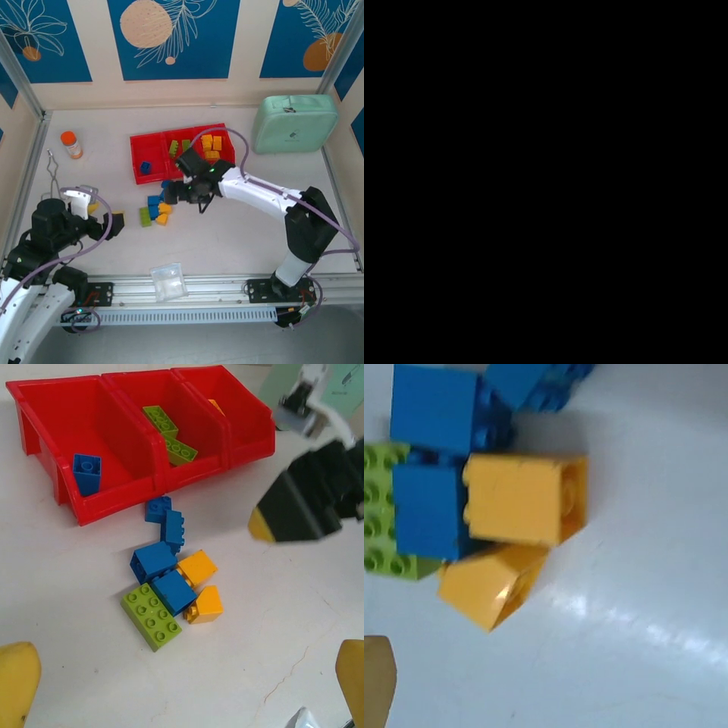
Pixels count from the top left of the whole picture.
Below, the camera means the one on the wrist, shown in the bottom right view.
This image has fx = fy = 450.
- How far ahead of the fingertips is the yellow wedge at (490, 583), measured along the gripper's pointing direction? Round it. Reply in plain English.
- Approximately 8 cm.
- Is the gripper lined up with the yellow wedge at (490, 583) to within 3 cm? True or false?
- false
